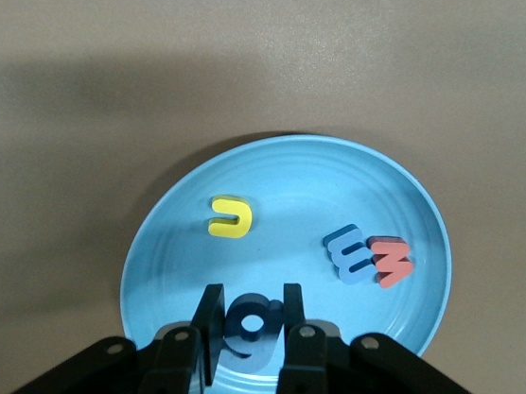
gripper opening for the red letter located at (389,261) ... 2.3 cm
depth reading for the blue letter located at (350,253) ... 23.2 cm
